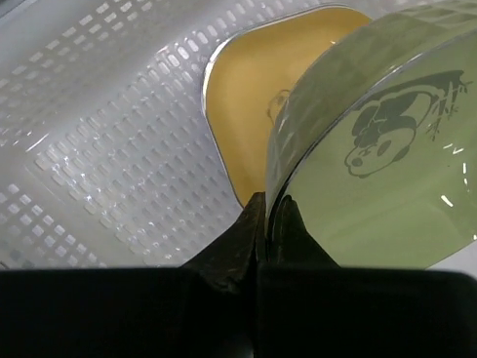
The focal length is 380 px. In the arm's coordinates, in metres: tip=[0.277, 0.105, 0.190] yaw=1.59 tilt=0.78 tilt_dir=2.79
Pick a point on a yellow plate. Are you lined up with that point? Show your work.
Yellow plate: pixel (255, 68)
Where the gripper would land if lowered straight down: (223, 159)
Offset right in the picture ≈ 0.024 m
Offset up in the picture ≈ 0.061 m
Picture right, in the arm's axes = (cos(yaw), sin(yaw)) = (cos(1.59), sin(1.59)) = (-0.019, 1.000)
Picture up, in the arm's axes = (-sin(yaw), cos(yaw)) = (-1.000, -0.019)
Move = offset right · picture right + offset up · picture up = 0.024 · (-0.019, 1.000) + 0.061 · (-1.000, -0.019) = (-0.061, 0.023) m
Target = tip + move = (0.277, 0.105) + (-0.061, 0.023) = (0.216, 0.128) m
Distance to move = √((-0.061)² + 0.023²) = 0.065 m
Lined up (within 0.02 m)? 0.065 ≥ 0.02, so no
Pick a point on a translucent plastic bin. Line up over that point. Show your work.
Translucent plastic bin: pixel (100, 173)
Where the gripper would land if lowered straight down: (223, 159)
Offset right in the picture ≈ -0.083 m
Offset up in the picture ≈ -0.015 m
Picture right, in the arm's axes = (cos(yaw), sin(yaw)) = (cos(1.59), sin(1.59)) = (-0.019, 1.000)
Picture up, in the arm's axes = (-sin(yaw), cos(yaw)) = (-1.000, -0.019)
Move = offset right · picture right + offset up · picture up = -0.083 · (-0.019, 1.000) + (-0.015) · (-1.000, -0.019) = (0.017, -0.083) m
Target = tip + move = (0.277, 0.105) + (0.017, -0.083) = (0.294, 0.022) m
Distance to move = √(0.017² + (-0.083)²) = 0.085 m
Already lined up (within 0.02 m)? 0.085 ≥ 0.02, so no
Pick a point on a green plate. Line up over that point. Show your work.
Green plate: pixel (434, 119)
Where the gripper would land if lowered straight down: (223, 159)
Offset right in the picture ≈ 0.083 m
Offset up in the picture ≈ 0.031 m
Picture right, in the arm's axes = (cos(yaw), sin(yaw)) = (cos(1.59), sin(1.59)) = (-0.019, 1.000)
Picture up, in the arm's axes = (-sin(yaw), cos(yaw)) = (-1.000, -0.019)
Move = offset right · picture right + offset up · picture up = 0.083 · (-0.019, 1.000) + 0.031 · (-1.000, -0.019) = (-0.033, 0.082) m
Target = tip + move = (0.277, 0.105) + (-0.033, 0.082) = (0.244, 0.187) m
Distance to move = √((-0.033)² + 0.082²) = 0.088 m
Already lined up (within 0.02 m)? 0.088 ≥ 0.02, so no
